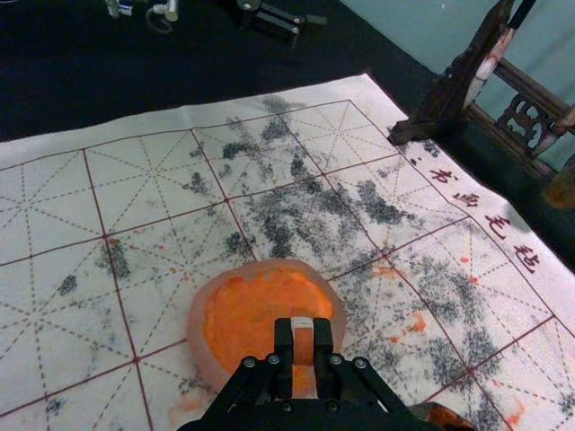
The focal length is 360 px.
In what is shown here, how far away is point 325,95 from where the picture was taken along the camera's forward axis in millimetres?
423

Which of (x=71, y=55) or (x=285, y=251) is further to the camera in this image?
(x=71, y=55)

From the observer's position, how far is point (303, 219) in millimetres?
303

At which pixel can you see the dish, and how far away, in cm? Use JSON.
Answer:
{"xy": [260, 309], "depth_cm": 23.2}

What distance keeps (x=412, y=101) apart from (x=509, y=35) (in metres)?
0.157

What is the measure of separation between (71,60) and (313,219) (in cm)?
32.9

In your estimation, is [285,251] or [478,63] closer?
[285,251]

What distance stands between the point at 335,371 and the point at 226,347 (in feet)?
0.331

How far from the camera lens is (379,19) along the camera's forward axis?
1.803 feet

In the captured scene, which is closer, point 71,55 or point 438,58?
point 71,55

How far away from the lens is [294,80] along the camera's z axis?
1.425 ft

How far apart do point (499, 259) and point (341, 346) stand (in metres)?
0.163

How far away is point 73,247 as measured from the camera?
0.256 metres

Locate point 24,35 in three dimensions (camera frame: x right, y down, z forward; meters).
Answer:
(-0.302, -0.209, 0.407)

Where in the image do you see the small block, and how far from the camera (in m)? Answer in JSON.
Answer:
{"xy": [304, 349], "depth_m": 0.146}

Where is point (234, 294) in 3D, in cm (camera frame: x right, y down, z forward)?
(-3.4, 5.2, 23.5)

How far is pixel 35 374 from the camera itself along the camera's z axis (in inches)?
8.01

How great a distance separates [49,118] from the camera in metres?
0.332

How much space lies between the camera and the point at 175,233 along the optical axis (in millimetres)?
276
